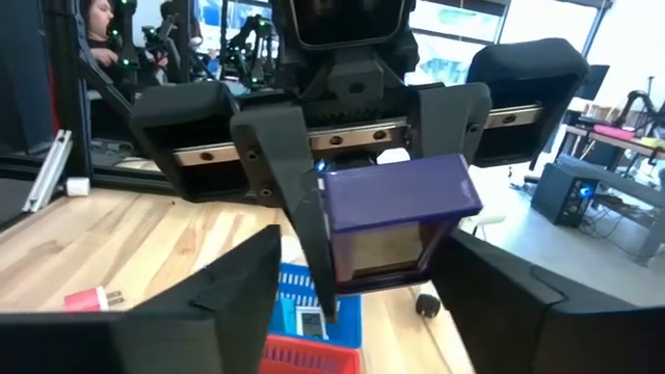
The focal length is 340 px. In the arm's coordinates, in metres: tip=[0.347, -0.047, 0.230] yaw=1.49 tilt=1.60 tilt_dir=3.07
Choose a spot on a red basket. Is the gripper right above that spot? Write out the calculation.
Red basket: at (294, 356)
Spot straight below the gripper: below the picture
Gap right in the picture ≈ -0.020 m
Gap up in the picture ≈ 0.145 m
Picture right, in the arm's axes = (cos(yaw), sin(yaw)) = (cos(1.49), sin(1.49)) = (0.081, 0.997)
Picture up, in the arm's axes = (-sin(yaw), cos(yaw)) = (-0.997, 0.081)
Move = gap right · picture right + gap up · picture up = -0.020 · (0.081, 0.997) + 0.145 · (-0.997, 0.081) = (-0.146, -0.008) m
Target = tip + move = (0.347, -0.047) + (-0.146, -0.008) = (0.201, -0.055) m
Length of the move = √((-0.146)² + (-0.008)²) = 0.146 m
Lined up (within 0.02 m)? 0.146 ≥ 0.02, so no
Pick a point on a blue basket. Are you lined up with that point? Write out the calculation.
Blue basket: at (296, 285)
Spot straight below the gripper: below the picture
Gap right in the picture ≈ -0.029 m
Gap up in the picture ≈ 0.262 m
Picture right, in the arm's axes = (cos(yaw), sin(yaw)) = (cos(1.49), sin(1.49)) = (0.081, 0.997)
Picture up, in the arm's axes = (-sin(yaw), cos(yaw)) = (-0.997, 0.081)
Move = gap right · picture right + gap up · picture up = -0.029 · (0.081, 0.997) + 0.262 · (-0.997, 0.081) = (-0.264, -0.008) m
Target = tip + move = (0.347, -0.047) + (-0.264, -0.008) = (0.083, -0.055) m
Length of the move = √((-0.264)² + (-0.008)²) = 0.264 m
Lined up (within 0.02 m)? 0.264 ≥ 0.02, so no
